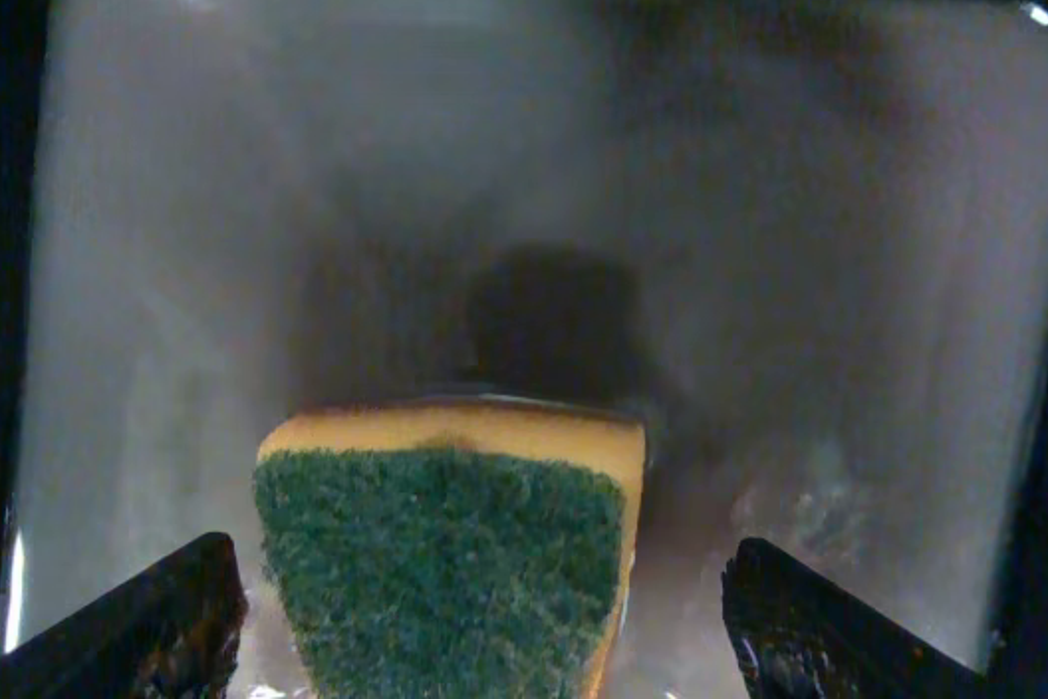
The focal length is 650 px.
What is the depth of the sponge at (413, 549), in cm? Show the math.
Real size ≈ 5.0 cm
Endpoints: (266, 549), (632, 549)
Apparent size = 632 - 266 = 366 px
Distance from the camera = focal length * real size / apparent size = 650 * 5.0 / 366 = 8.9 cm
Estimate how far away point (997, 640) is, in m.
0.104
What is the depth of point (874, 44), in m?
0.102
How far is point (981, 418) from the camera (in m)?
0.103
